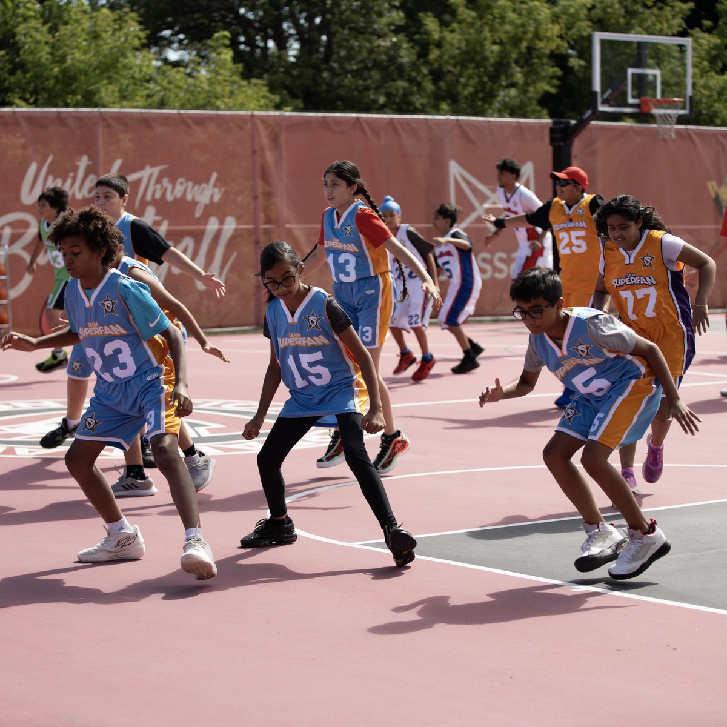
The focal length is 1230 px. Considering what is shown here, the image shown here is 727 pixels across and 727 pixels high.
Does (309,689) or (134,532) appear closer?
(309,689)

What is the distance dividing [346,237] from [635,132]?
1553 centimetres

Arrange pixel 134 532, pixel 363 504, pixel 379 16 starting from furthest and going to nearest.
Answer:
pixel 379 16 > pixel 363 504 > pixel 134 532

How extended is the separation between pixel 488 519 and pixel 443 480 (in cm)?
119

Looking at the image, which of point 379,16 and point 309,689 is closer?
point 309,689

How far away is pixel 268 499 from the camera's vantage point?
6227 millimetres

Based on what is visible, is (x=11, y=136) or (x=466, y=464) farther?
(x=11, y=136)

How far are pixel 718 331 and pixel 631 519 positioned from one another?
14367 millimetres

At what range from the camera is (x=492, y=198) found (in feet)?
71.3

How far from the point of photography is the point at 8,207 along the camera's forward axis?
1842 cm

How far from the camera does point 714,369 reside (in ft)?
46.1

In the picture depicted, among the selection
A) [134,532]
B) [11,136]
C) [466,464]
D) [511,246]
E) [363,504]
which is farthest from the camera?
[511,246]

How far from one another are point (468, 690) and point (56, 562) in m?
2.70

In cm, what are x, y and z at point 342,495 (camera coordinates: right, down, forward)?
(-13, 81, 755)

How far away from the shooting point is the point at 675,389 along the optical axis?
5.57 m

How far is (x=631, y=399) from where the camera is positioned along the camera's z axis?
562 centimetres

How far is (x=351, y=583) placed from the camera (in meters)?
5.55

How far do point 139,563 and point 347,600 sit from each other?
1.27 m

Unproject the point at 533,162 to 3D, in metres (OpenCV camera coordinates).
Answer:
(3.04, -3.60, 22.00)

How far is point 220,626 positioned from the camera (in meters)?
4.92

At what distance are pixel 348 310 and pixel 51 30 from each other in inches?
855

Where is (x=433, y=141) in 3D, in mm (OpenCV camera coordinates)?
(1210, -3840, 21281)

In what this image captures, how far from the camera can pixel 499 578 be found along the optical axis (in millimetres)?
5551
